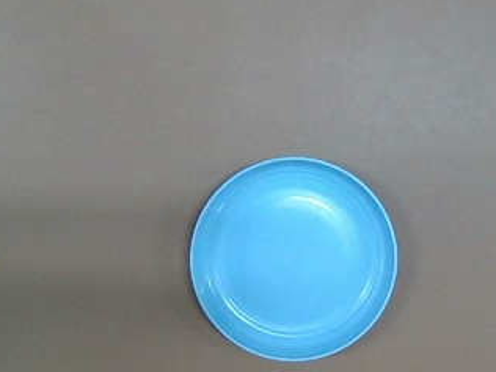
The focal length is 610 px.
Q: Estimate the distance between the camera and the blue plate. No need to be exact. Reply in plain English.
A: Depth: 60 centimeters.
Q: Wider than 40 centimeters? I mean the blue plate.
A: No
